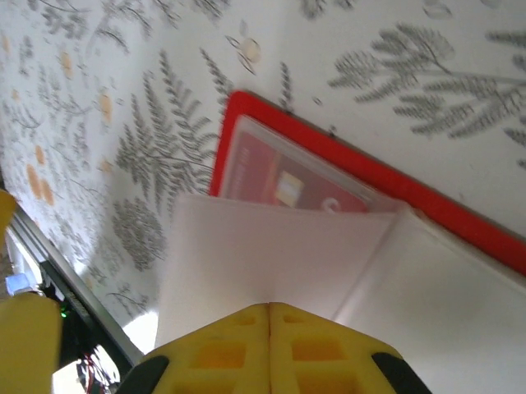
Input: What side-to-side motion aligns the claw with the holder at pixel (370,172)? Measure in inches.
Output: Right by 1.2in.
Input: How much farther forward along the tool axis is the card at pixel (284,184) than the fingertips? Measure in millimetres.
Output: 38mm.
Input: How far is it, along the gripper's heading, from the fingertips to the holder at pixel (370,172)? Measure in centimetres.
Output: 2.0cm.
